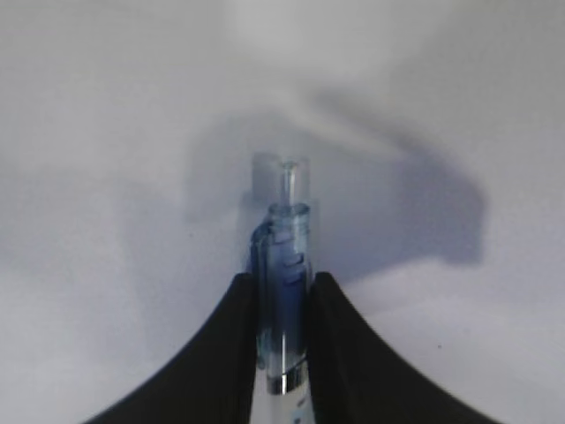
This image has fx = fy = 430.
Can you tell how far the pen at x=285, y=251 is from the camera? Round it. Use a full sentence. The z-distance from the camera to the pen at x=285, y=251 is 11 cm.
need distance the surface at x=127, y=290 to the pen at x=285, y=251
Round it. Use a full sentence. The distance separating the surface at x=127, y=290 and the pen at x=285, y=251 is roughly 5 cm.
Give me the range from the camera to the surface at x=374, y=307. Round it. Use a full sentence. Relative to the camera, the surface at x=374, y=307 sits at a depth of 13 cm.
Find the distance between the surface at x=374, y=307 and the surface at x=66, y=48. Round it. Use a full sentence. distance from the surface at x=374, y=307 to the surface at x=66, y=48 is roughly 11 cm
